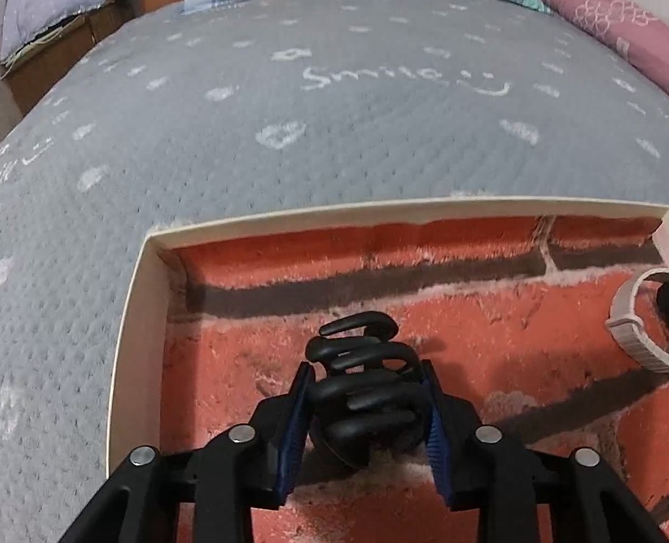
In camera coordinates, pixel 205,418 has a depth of 5 in.
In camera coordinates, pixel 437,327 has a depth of 6 in.
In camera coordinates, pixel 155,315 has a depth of 6 in.
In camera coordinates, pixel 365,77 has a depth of 12 in.
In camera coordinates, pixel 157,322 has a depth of 6 in.
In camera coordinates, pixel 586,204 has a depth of 6 in.
